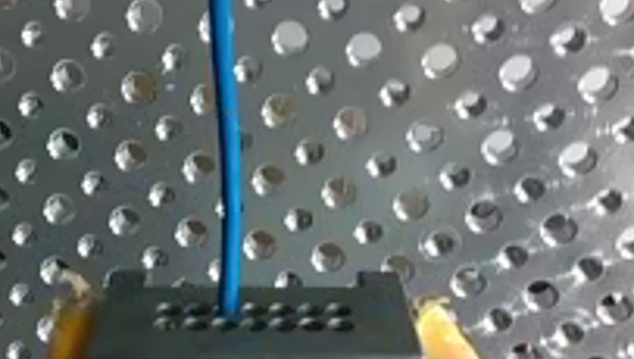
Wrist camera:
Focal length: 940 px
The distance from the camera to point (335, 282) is 27 centimeters.
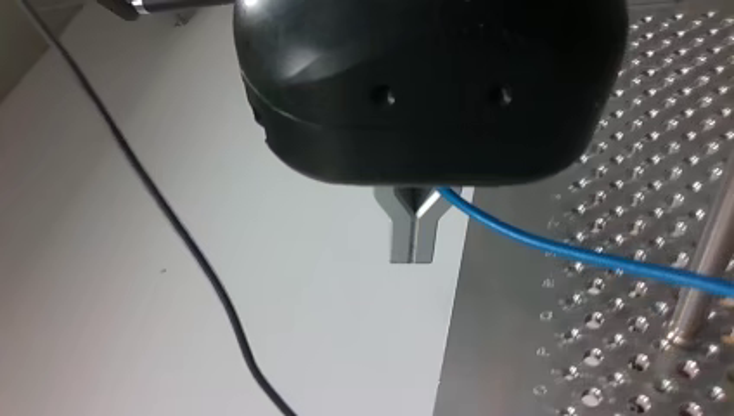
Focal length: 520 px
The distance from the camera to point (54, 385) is 118 centimeters.
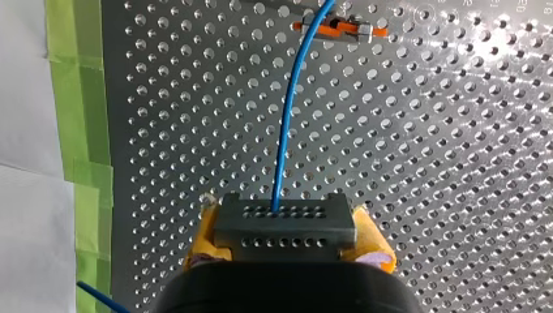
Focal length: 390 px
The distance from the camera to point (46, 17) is 34 centimeters.
